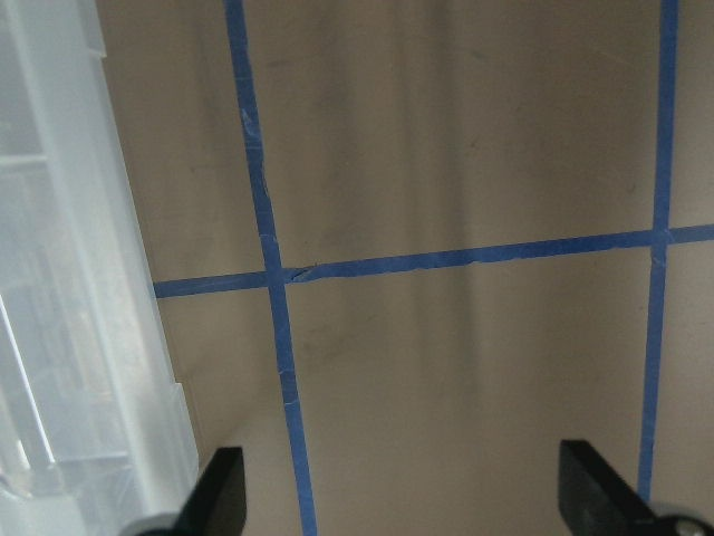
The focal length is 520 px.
### How far away does the point at column 537, row 402 sit from the point where this was shot in centimeters?
Approx. 34.4 centimeters.

### How far away does the point at column 568, row 433 sit from the point where this was shot in centimeters?
Approx. 35.1 centimeters.

### How far away does the point at column 497, row 379 sit from the point where this was shot in centimeters?
Approx. 33.8 centimeters.

### How far away does the point at column 162, row 511 sit from the point where this was shot in centimeters?
Approx. 33.4 centimeters.

### How far away does the point at column 131, row 218 sit from the point where this was shot in centimeters?
Approx. 29.5 centimeters.

### How far away does the point at column 616, row 124 sit from the point where this was shot in centimeters?
Approx. 29.8 centimeters.

